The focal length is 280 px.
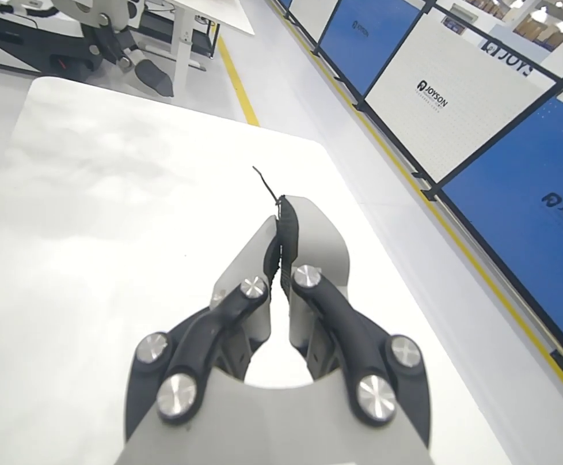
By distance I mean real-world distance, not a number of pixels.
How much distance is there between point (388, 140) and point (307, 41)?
2179mm

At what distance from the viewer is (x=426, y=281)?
5.324 ft

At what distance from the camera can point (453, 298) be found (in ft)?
5.38

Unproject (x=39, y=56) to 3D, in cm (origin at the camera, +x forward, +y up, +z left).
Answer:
(119.9, 85.0, 116.1)

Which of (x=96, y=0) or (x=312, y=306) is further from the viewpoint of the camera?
(x=96, y=0)

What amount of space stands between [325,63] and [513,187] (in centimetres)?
270.1

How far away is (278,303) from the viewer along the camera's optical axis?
1.159 feet

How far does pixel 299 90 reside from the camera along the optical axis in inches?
97.88

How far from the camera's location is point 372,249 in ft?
1.69

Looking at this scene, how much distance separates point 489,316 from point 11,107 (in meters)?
2.84

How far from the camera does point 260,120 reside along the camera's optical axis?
6.181 ft

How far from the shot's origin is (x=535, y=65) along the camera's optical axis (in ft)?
5.59

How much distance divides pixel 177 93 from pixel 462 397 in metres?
1.67

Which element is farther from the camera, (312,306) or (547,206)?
(547,206)

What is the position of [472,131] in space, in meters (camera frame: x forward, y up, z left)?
(2.044, 0.827, -1.569)

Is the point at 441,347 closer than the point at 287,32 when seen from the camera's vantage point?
Yes

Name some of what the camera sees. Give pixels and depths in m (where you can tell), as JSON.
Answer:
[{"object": "black zip tie", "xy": [266, 185]}, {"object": "white table", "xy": [86, 171], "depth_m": 0.338}]

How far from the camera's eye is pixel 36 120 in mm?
349
